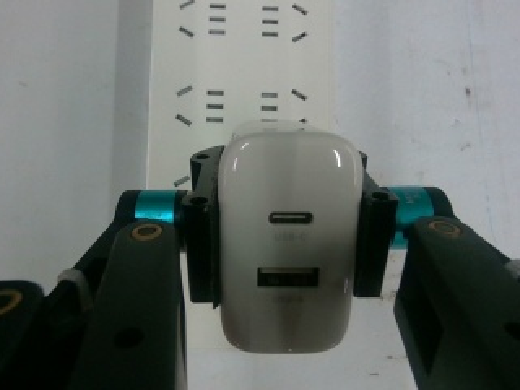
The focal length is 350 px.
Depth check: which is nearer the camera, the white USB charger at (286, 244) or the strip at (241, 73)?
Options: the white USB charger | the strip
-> the white USB charger
